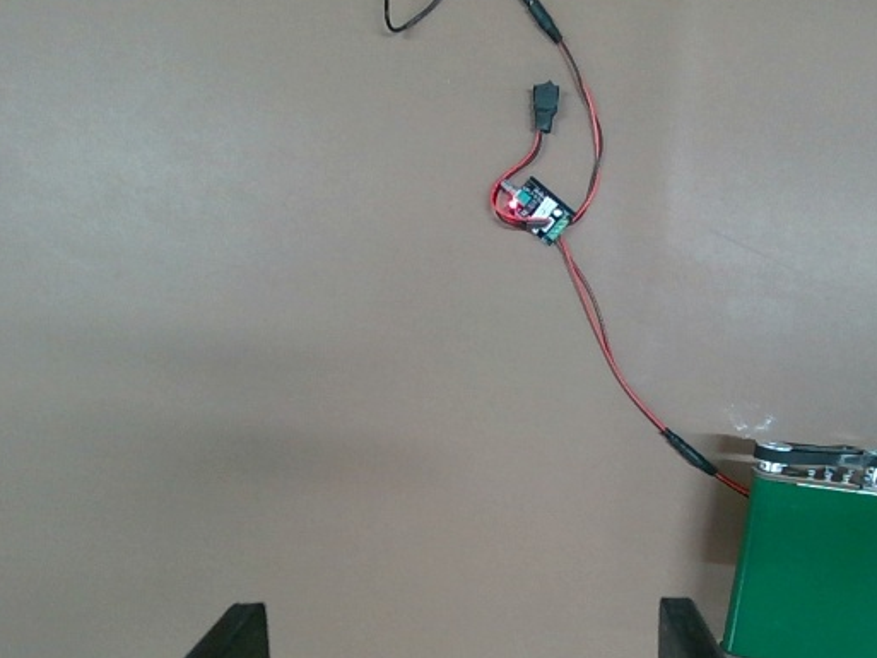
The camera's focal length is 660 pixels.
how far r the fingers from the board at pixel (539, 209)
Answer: Roughly 42.9 cm.
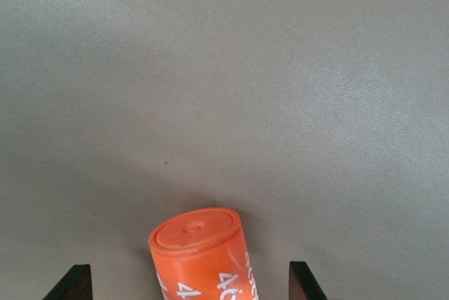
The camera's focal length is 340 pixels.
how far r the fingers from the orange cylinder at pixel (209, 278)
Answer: Roughly 2.1 cm.
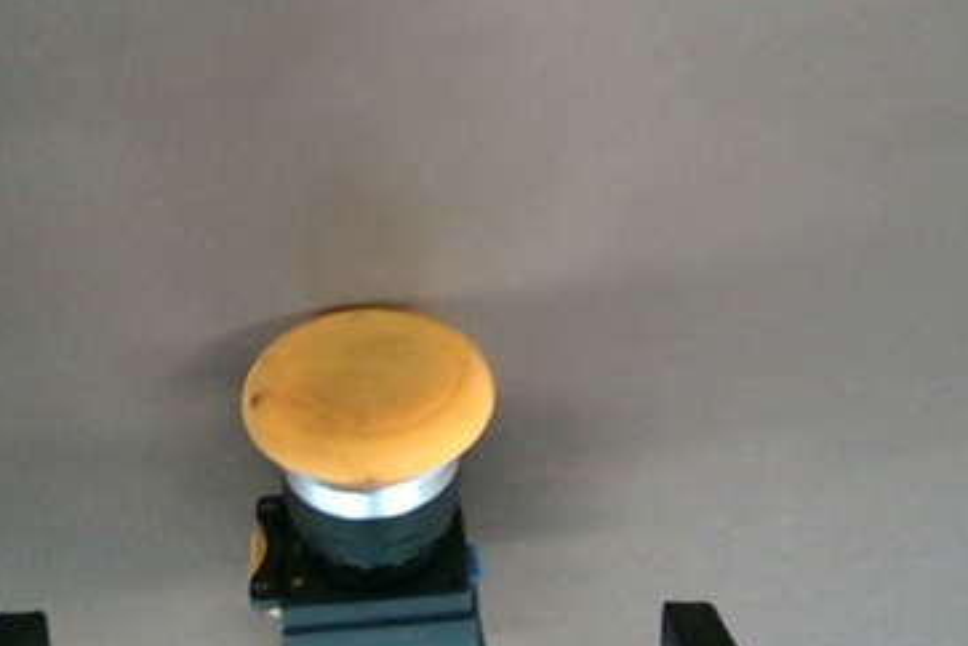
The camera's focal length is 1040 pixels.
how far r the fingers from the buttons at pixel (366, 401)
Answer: Roughly 3.8 cm.
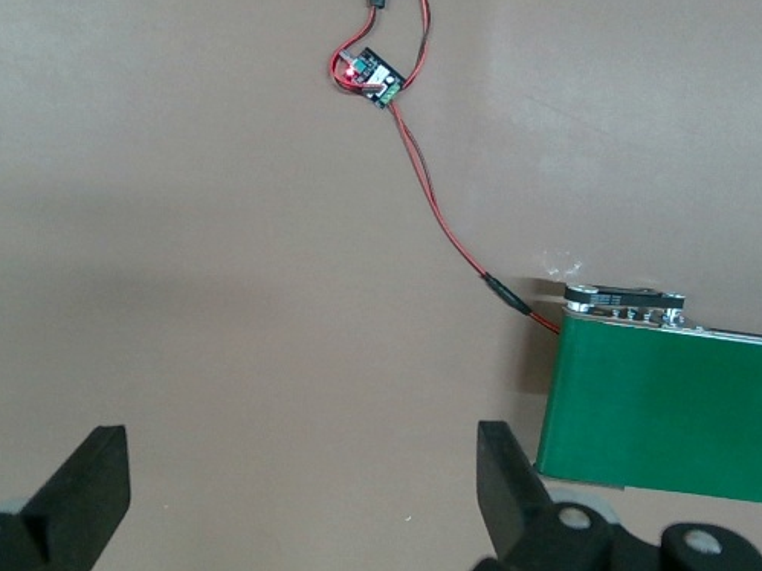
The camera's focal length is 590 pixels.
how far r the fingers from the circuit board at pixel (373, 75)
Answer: Roughly 42.9 cm.
